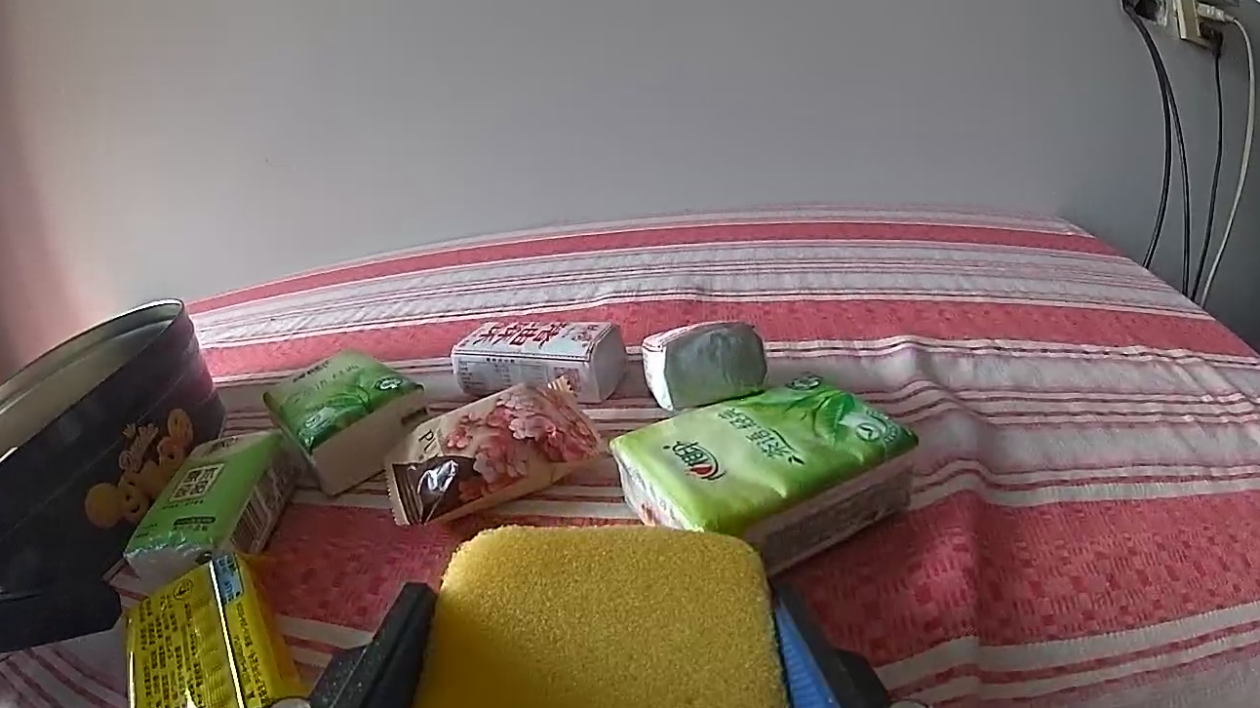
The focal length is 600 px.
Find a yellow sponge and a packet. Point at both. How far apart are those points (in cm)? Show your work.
Yellow sponge: at (597, 666), depth ≈ 9.9 cm
Packet: at (516, 441), depth ≈ 19.1 cm
Gap across the image ≈ 4.6 cm
Depth gap = 19.1 - 9.9 = 9.2 cm
Straight-line distance = √(gap across the image² + depth gap²) = √(4.6² + 9.2²) = 10.3 cm
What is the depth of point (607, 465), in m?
0.202
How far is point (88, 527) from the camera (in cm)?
17.7
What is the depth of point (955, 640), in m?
0.111
